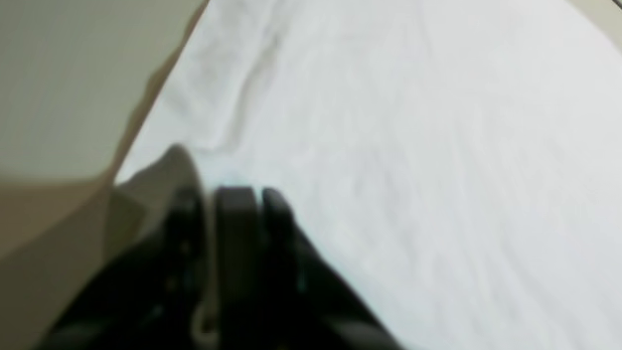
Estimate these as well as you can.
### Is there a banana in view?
No, there isn't.

### Is it the case that point 405,111 is closer to the camera than point 202,0? (yes/no)
No.

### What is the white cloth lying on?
A beige surface.

### Distance of point 576,20 from the lens (centimetres)? Just the number.
50.0

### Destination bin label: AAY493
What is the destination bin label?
AAY493

### How far away from the viewer does point 554,101 sit (centimetres)? Just the number.
40.6

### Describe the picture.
A blurry close-up shows a large piece of white cloth on a beige surface, with a dark gripper-like shape at the bottom edge.

### Does the point at 472,136 sit beyond the 70 centimetres mark from the camera? (yes/no)
No.

